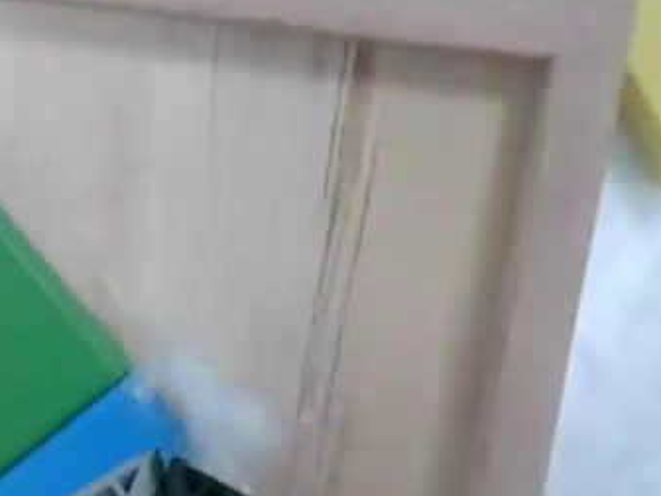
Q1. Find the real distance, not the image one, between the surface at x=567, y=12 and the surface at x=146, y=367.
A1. 0.080 m.

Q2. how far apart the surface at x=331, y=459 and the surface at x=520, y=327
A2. 0.035 m.

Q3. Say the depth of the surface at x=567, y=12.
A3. 0.135 m.

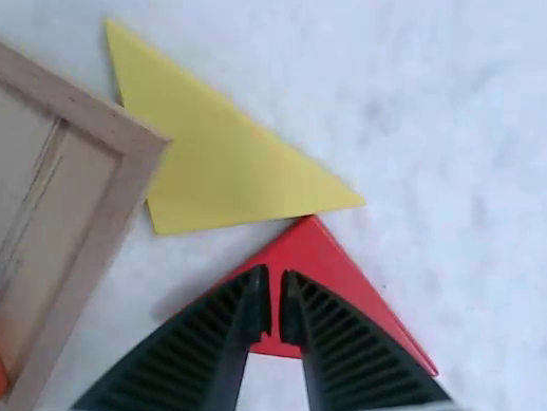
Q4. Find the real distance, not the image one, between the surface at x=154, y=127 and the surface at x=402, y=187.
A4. 0.082 m.

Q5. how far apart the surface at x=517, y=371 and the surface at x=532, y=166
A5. 0.071 m.

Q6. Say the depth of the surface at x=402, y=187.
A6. 0.153 m.

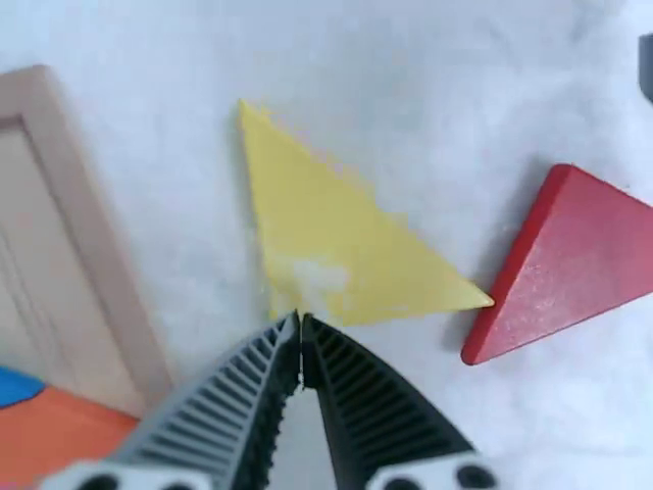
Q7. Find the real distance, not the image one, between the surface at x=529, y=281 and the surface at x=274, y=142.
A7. 0.089 m.

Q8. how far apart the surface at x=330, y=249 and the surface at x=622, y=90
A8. 0.101 m.

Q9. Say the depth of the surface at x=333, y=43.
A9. 0.131 m.

